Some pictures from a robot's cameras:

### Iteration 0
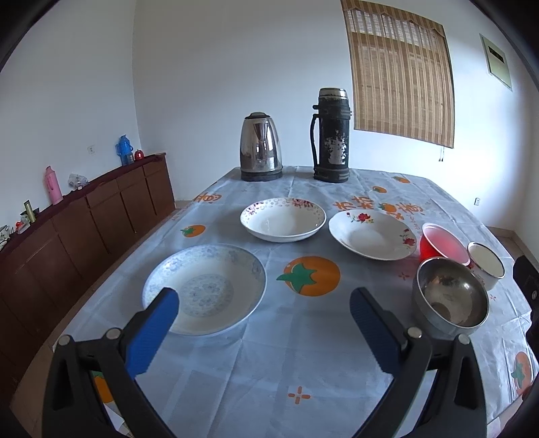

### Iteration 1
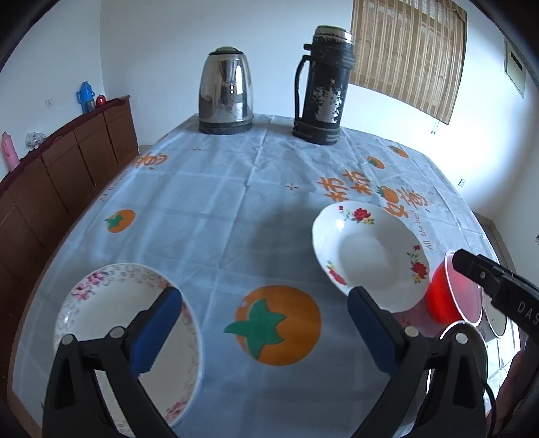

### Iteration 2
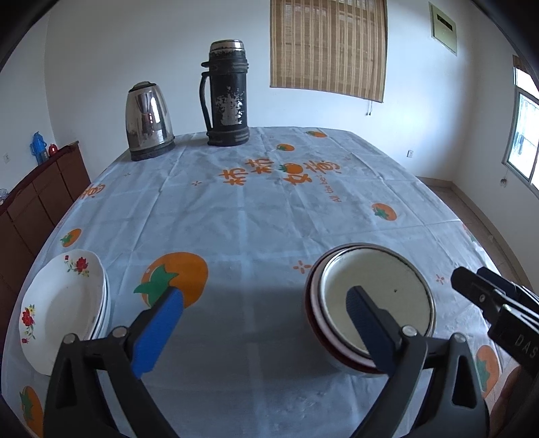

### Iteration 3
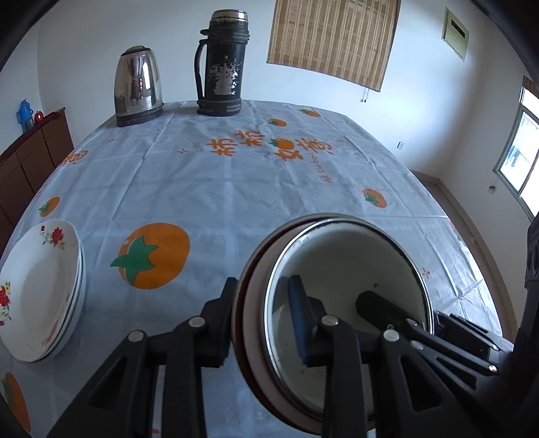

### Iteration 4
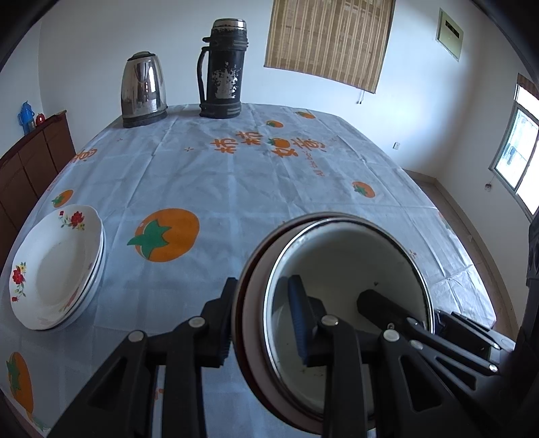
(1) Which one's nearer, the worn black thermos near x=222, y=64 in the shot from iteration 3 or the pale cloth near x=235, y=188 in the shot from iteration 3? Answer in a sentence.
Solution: Looking at the worn black thermos near x=222, y=64 in the shot from iteration 3 and the pale cloth near x=235, y=188 in the shot from iteration 3, the camera sits closer to the pale cloth.
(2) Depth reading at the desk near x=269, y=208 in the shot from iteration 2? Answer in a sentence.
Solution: The distance between the camera and the desk near x=269, y=208 in the shot from iteration 2 comes out to 13.1 in.
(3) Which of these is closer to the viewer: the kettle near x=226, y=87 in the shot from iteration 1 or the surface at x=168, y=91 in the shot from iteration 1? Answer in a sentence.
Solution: Comparing the kettle near x=226, y=87 in the shot from iteration 1 and the surface at x=168, y=91 in the shot from iteration 1, the smaller distance from the camera belongs to the kettle near x=226, y=87 in the shot from iteration 1.
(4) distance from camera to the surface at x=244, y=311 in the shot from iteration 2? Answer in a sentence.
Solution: The distance between the camera and the surface at x=244, y=311 in the shot from iteration 2 comes out to 7.9 in.
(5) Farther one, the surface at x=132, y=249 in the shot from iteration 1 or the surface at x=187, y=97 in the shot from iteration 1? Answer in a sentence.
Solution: Checking the surface at x=132, y=249 in the shot from iteration 1 against the surface at x=187, y=97 in the shot from iteration 1, the farther from the camera turns out to be the surface at x=187, y=97 in the shot from iteration 1.
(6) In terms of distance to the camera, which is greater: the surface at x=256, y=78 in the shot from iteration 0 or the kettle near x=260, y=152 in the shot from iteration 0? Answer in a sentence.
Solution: Comparing the kettle near x=260, y=152 in the shot from iteration 0 and the surface at x=256, y=78 in the shot from iteration 0, the more distant object is the surface at x=256, y=78 in the shot from iteration 0.
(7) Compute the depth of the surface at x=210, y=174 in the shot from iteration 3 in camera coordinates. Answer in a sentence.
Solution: In camera coordinates, the surface at x=210, y=174 in the shot from iteration 3 has a depth of 12.3 in.
